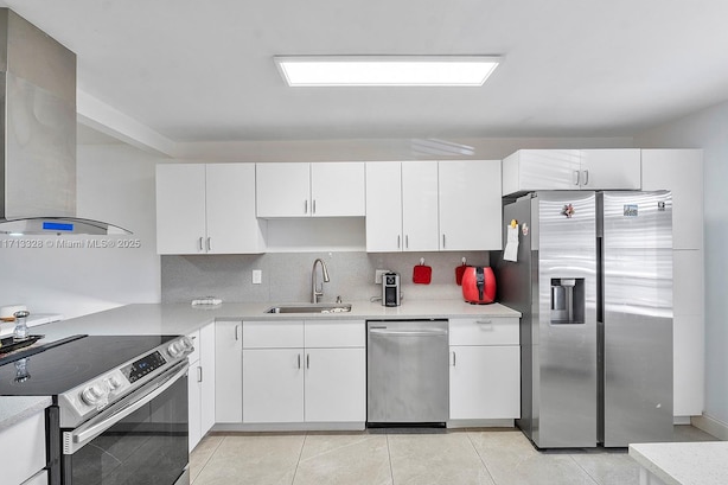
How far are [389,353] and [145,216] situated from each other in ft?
8.43

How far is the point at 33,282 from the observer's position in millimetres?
3930

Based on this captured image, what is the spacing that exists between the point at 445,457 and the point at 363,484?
25.4 inches

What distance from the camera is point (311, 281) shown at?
154 inches

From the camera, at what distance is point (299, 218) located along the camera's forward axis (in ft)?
12.8

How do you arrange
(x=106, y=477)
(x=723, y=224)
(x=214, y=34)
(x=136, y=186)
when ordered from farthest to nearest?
(x=136, y=186)
(x=723, y=224)
(x=214, y=34)
(x=106, y=477)

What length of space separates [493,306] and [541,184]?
1.05 metres

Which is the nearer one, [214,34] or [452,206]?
[214,34]

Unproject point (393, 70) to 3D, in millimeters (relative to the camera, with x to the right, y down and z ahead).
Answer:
(162, -958, 2350)

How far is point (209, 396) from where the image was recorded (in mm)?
3111

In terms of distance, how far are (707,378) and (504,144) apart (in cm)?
250

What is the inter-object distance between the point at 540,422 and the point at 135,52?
11.0ft

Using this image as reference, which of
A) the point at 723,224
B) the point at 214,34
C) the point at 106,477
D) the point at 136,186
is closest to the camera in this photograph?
the point at 106,477

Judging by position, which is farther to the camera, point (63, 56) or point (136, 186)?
point (136, 186)

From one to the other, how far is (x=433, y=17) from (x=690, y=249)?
2.80 m

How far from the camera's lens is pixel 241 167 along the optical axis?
3596mm

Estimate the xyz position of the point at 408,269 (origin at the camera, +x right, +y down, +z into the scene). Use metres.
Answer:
(0.41, 0.25, 3.91)

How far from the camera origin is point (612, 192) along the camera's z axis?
9.67 ft

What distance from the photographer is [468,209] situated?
3572 mm

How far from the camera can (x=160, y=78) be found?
248 centimetres

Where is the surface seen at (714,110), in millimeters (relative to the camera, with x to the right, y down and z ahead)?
(2604, -978, 3112)

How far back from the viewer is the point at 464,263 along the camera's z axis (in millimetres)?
3892

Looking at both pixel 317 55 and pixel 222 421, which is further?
pixel 222 421
